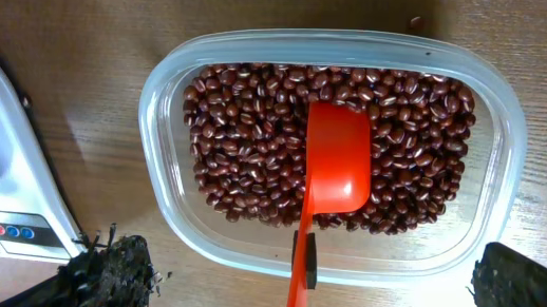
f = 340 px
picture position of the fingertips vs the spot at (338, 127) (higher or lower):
lower
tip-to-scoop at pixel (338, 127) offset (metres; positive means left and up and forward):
(-0.009, 0.009, 0.070)
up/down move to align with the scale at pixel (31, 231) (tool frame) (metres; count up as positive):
-0.118
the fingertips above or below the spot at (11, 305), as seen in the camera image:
above
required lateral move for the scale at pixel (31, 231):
left
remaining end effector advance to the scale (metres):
0.145
